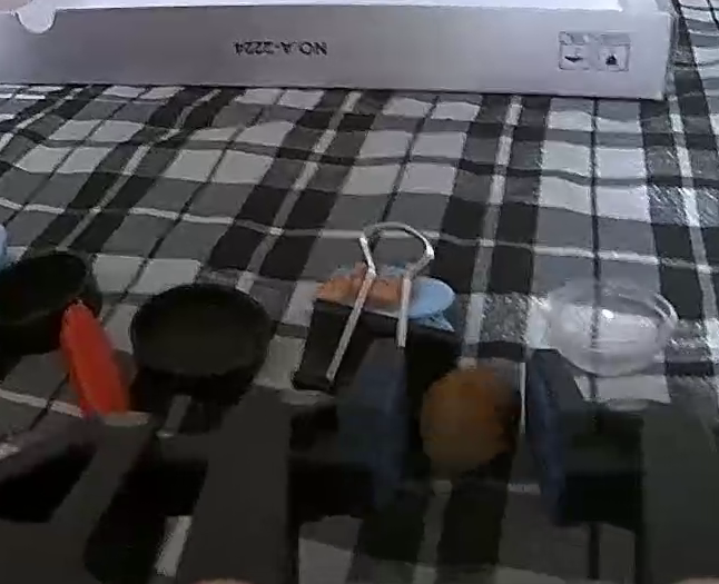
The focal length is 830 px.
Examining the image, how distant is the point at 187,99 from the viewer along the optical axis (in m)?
0.32

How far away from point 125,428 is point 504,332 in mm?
126

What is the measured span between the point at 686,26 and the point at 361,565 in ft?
1.08

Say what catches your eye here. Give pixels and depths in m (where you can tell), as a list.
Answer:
- black cap [202,332]: 0.199 m
- binder clip [380,318]
- clear plastic cup [611,326]
- brown walnut-like ball [469,415]: 0.162 m
- white open box [322,48]: 0.306 m

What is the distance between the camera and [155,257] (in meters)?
0.23

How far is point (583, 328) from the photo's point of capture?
0.20 meters

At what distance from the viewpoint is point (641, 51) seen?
0.29m

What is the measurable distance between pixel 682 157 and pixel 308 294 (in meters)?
0.14

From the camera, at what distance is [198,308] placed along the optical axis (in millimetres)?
204

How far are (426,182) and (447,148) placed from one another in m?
0.02

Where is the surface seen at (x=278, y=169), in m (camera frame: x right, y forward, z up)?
(-0.027, 0.268, 0.039)

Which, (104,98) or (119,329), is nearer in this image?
(119,329)

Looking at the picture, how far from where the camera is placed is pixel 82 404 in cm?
17.8

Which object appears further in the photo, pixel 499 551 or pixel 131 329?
pixel 131 329

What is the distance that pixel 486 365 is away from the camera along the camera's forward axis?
0.626 feet

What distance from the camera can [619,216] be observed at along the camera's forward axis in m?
0.24

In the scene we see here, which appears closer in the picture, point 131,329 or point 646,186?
point 131,329

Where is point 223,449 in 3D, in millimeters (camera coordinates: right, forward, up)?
(-14, 85, -17)
